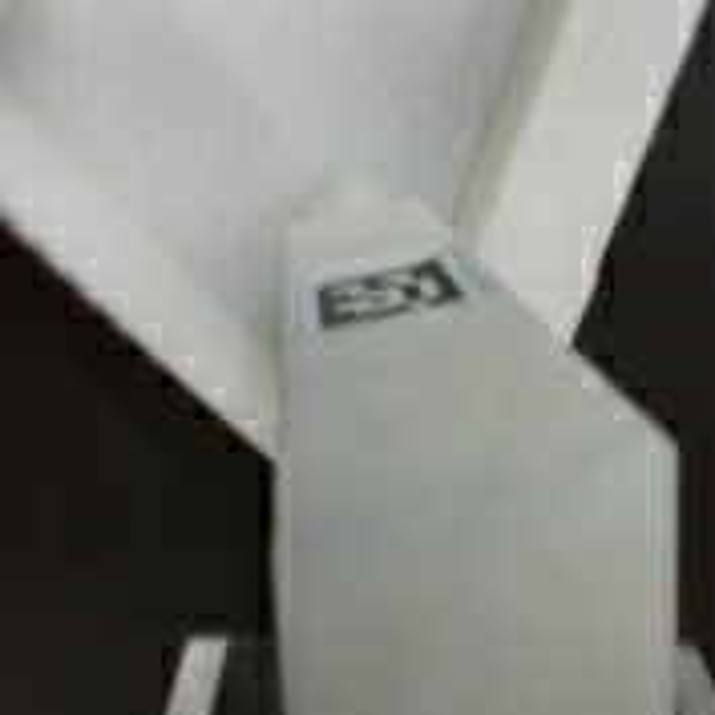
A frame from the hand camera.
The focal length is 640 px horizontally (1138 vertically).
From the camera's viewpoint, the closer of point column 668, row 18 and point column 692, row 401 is point column 668, row 18.
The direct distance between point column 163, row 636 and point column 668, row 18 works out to 16.2 cm.
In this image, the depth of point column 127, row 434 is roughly 17.7 cm.
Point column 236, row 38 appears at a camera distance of 16.4 cm.
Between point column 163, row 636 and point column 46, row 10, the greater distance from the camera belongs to point column 163, row 636.
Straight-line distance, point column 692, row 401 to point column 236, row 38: 14.8 cm.
